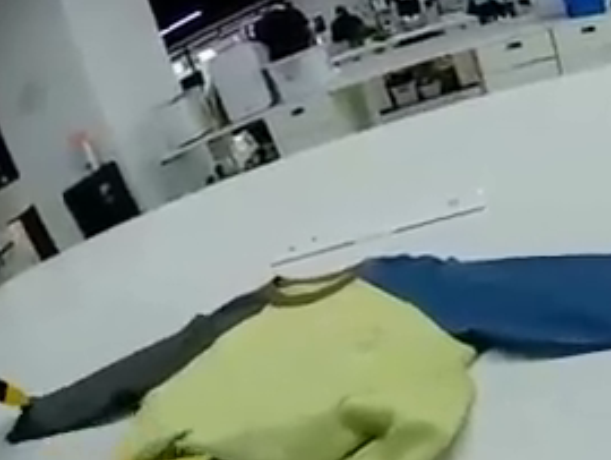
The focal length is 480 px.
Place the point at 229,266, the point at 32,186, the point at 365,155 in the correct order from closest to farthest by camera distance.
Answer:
1. the point at 229,266
2. the point at 365,155
3. the point at 32,186

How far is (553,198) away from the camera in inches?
19.69

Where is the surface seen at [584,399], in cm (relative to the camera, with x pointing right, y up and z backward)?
(17.5, -11.0, -25.4)

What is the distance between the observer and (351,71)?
274.8 centimetres

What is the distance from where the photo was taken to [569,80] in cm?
93.3

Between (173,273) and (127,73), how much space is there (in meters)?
2.590

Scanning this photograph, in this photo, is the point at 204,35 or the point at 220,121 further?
the point at 204,35

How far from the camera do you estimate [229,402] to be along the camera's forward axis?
41.0 cm

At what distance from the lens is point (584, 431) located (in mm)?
234

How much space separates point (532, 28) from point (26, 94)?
3132mm

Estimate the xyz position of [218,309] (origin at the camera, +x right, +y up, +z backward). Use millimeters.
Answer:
(-112, -98, -591)

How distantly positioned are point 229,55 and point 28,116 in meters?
1.543

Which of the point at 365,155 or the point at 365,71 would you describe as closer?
the point at 365,155

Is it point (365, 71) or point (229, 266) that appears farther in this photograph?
point (365, 71)

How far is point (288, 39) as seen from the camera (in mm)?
4198

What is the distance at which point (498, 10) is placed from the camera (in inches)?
194.48

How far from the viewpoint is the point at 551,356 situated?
0.302 metres

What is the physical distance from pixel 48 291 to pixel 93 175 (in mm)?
1669

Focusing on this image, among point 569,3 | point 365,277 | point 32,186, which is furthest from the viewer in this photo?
point 32,186

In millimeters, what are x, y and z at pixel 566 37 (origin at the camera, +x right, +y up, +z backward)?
(1240, 985, -1971)

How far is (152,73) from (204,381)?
10.360ft

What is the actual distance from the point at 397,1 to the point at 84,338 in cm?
582.7

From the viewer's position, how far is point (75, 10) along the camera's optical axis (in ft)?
8.387
